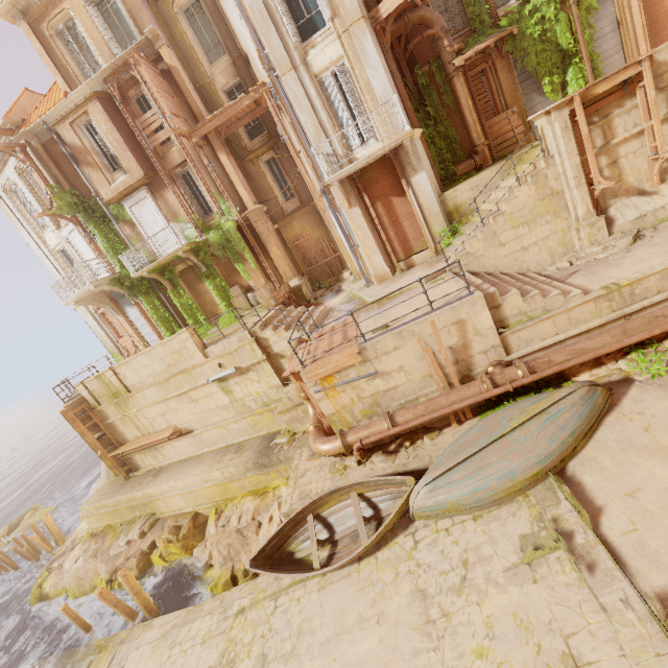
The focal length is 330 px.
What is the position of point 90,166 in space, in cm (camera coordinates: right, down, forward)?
(-1228, -844, 1683)

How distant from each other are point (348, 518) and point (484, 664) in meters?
4.59

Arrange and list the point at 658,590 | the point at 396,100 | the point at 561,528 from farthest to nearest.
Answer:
the point at 396,100
the point at 561,528
the point at 658,590

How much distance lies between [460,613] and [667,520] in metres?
3.79

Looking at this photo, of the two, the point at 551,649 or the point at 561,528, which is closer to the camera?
the point at 551,649

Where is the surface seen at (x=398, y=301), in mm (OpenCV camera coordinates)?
(2186, -1120, 11375)

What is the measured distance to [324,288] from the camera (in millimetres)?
19531

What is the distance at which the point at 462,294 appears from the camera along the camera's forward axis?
9023 millimetres

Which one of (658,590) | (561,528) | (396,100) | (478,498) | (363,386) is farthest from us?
(396,100)

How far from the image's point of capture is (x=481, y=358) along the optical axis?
9148 millimetres

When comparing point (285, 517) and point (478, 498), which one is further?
point (285, 517)

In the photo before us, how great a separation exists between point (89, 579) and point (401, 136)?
2357 centimetres

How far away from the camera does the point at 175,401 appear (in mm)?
15773

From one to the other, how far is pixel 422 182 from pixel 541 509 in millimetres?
10961

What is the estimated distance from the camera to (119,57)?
15.2 m

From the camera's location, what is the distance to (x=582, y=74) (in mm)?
13359

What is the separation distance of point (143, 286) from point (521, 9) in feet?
69.7

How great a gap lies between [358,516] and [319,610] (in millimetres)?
2227

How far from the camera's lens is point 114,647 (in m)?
12.0

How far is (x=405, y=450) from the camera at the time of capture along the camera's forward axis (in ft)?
32.1

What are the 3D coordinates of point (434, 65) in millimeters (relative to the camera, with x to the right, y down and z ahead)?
(3925, -10474, 13016)

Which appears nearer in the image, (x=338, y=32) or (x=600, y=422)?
(x=600, y=422)

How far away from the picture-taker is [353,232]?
1362 cm
